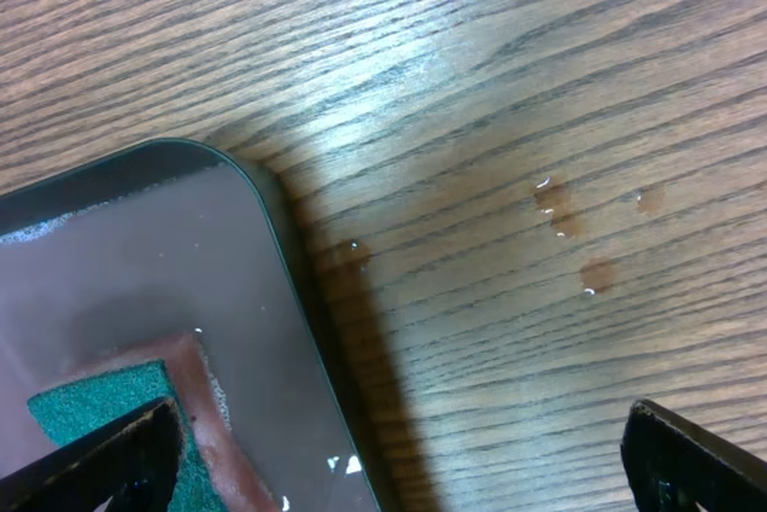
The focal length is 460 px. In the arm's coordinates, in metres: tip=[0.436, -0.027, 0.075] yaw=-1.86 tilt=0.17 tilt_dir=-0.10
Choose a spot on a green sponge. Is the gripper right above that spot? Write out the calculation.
Green sponge: at (71, 410)
Where the gripper would land: (408, 292)
Offset right in the image ~ -0.120 m
Offset up in the image ~ -0.039 m
Image right, in the arm's axes = (cos(yaw), sin(yaw)) = (cos(-1.86), sin(-1.86)) = (-0.285, -0.958)
Image up, in the arm's axes = (-sin(yaw), cos(yaw)) = (0.958, -0.285)
Move = offset right * image right + offset up * image up = -0.120 * (-0.285, -0.958) + (-0.039) * (0.958, -0.285) = (-0.003, 0.126) m
Target = tip + move = (0.436, -0.027) + (-0.003, 0.126) = (0.433, 0.099) m
Length of the move = sqrt((-0.003)**2 + 0.126**2) = 0.126 m
Lined up (within 0.02 m)? 0.126 >= 0.02, so no
